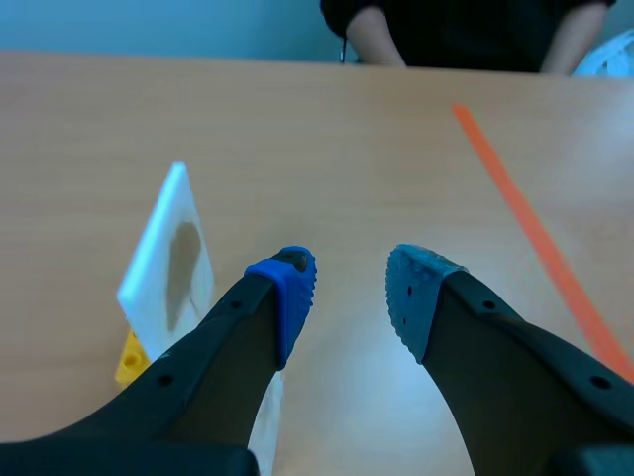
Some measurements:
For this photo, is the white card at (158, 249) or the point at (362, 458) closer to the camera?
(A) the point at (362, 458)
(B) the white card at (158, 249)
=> B
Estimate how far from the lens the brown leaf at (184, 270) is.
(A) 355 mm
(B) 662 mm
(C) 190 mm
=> C
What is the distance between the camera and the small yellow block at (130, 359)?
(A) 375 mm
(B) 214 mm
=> B
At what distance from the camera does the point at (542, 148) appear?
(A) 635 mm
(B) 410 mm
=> B
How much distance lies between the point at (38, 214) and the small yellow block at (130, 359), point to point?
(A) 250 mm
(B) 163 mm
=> B
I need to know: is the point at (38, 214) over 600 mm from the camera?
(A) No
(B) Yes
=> A
